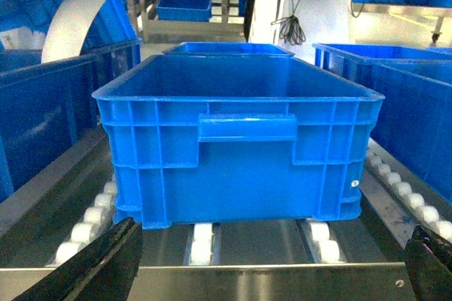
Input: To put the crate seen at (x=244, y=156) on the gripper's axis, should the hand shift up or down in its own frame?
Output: Down.
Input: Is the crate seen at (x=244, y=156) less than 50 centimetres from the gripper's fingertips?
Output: Yes.
